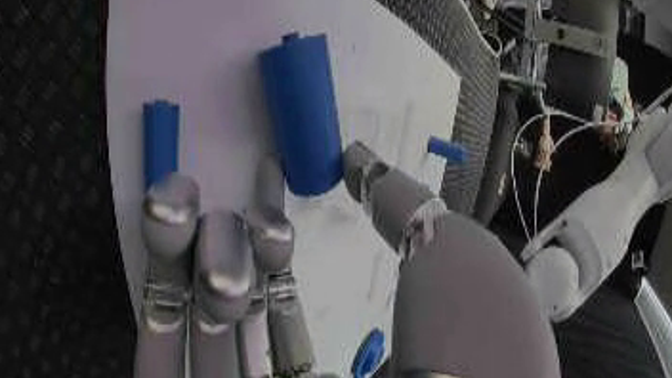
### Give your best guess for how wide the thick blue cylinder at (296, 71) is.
1.3 in

